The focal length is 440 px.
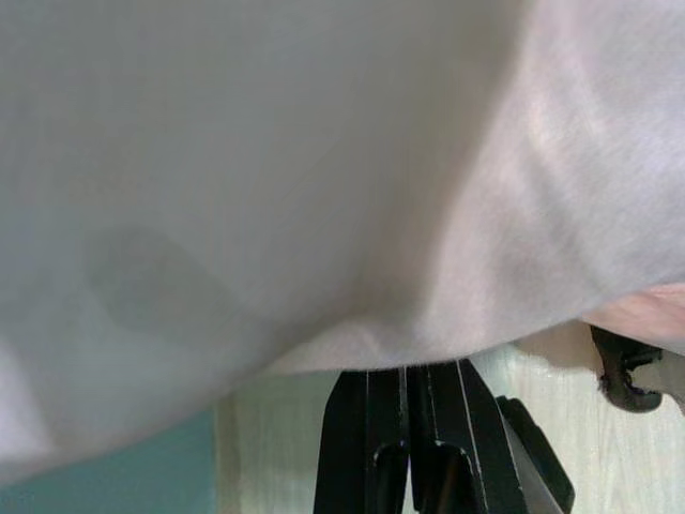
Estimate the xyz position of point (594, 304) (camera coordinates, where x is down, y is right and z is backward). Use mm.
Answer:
(7, 37, -65)

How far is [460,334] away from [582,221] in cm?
2.4

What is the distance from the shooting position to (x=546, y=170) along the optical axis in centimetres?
6.2

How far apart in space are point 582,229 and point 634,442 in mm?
657

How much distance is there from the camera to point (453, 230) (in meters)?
0.064

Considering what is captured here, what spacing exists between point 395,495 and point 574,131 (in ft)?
0.201

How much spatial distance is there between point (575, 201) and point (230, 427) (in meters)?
0.670

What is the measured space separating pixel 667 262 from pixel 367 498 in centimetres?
5.4

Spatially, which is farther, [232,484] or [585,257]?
[232,484]

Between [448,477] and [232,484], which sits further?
[232,484]

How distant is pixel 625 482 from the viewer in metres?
0.563

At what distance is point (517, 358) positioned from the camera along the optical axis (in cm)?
58.9

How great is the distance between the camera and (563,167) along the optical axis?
0.201ft

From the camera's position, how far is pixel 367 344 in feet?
0.220

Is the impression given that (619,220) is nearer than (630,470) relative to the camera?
Yes

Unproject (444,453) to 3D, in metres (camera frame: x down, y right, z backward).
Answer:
(0.031, 0.015, -0.067)

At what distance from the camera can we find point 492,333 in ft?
0.215

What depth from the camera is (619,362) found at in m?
0.545

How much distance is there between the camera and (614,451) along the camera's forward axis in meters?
0.566

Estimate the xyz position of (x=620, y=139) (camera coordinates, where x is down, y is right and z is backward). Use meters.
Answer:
(-0.016, 0.038, -0.060)

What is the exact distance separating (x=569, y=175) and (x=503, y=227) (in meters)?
0.012
